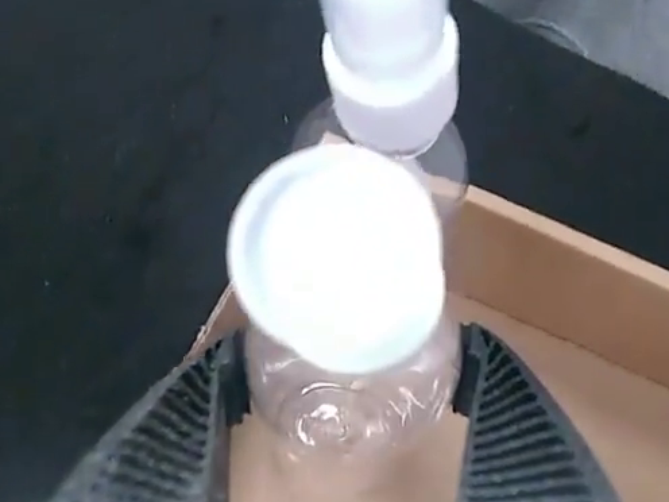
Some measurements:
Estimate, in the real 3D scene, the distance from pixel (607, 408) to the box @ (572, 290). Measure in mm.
46 millimetres
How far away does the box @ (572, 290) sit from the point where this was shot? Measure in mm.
184 millimetres
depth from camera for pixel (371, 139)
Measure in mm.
114 millimetres
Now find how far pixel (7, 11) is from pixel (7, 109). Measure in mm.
48 millimetres
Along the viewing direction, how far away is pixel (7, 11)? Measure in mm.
249 millimetres
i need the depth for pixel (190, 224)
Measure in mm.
217 millimetres
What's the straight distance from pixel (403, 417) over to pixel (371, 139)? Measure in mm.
51 millimetres
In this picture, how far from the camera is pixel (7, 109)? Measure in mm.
232 millimetres
